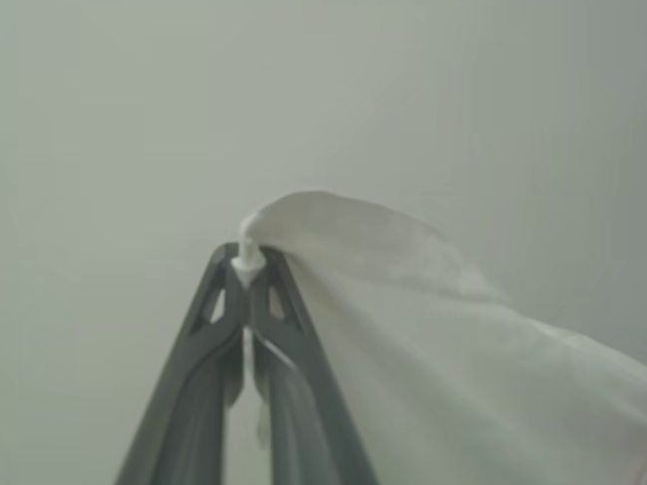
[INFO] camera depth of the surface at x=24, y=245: 48.0 cm
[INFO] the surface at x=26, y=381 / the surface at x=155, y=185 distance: 24.1 cm
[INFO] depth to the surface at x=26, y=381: 47.2 cm
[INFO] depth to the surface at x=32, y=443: 47.0 cm
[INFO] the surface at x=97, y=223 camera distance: 49.3 cm
